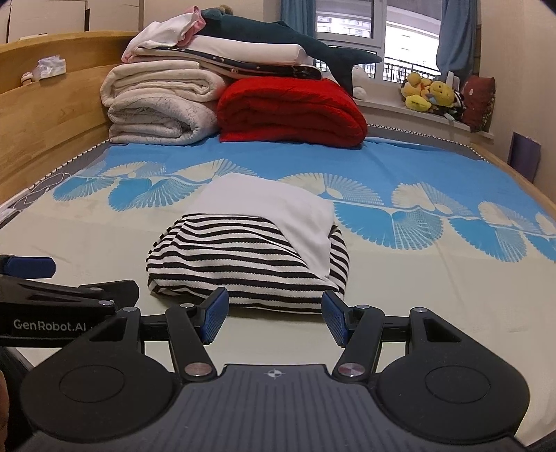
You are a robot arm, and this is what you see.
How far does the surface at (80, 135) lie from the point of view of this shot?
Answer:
86.4 cm
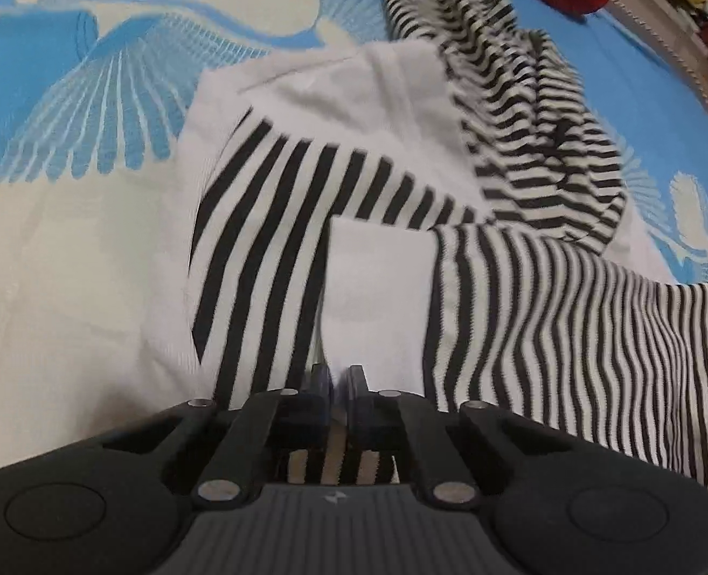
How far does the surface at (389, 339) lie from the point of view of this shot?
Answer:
18.8 cm
